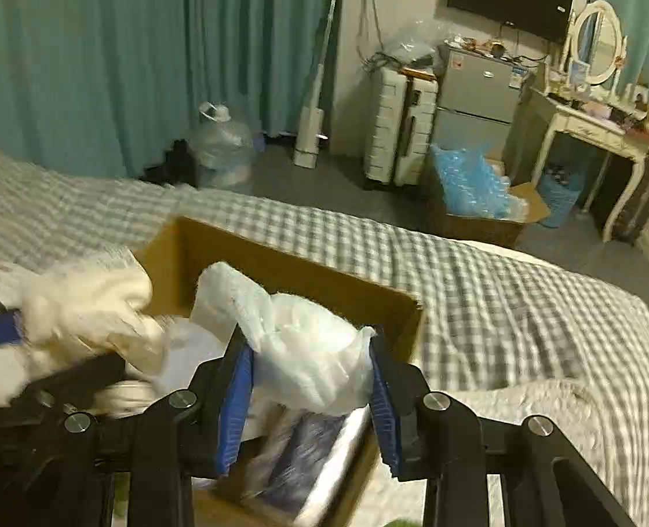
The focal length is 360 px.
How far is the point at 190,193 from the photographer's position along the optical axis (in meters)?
0.486

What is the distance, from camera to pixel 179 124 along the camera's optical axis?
1.933 m

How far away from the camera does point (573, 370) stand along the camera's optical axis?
285mm

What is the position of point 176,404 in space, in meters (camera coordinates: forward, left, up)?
(0.073, 0.033, -0.033)

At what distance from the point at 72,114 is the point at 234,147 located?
73.4cm

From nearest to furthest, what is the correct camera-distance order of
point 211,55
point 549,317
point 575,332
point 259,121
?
point 575,332
point 549,317
point 211,55
point 259,121

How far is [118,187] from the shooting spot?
493mm

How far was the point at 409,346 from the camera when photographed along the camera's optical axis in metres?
0.242

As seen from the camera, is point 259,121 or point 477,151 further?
point 259,121

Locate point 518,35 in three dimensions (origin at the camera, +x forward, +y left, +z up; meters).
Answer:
(1.455, -1.094, 1.226)

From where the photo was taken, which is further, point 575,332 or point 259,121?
point 259,121

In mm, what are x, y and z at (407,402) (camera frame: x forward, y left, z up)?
(80, -20, -34)

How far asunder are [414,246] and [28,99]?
1287 mm

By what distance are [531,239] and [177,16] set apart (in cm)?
227.5

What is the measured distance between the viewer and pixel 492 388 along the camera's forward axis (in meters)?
0.308

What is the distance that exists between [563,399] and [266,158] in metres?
1.991

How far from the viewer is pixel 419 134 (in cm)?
158.5

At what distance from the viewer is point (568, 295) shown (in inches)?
16.00

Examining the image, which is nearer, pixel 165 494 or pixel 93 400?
pixel 165 494

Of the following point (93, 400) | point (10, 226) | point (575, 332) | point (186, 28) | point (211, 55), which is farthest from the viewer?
point (211, 55)

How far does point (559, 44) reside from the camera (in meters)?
1.404

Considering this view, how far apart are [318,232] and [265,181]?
1.466 meters

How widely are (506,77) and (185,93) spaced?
1812mm
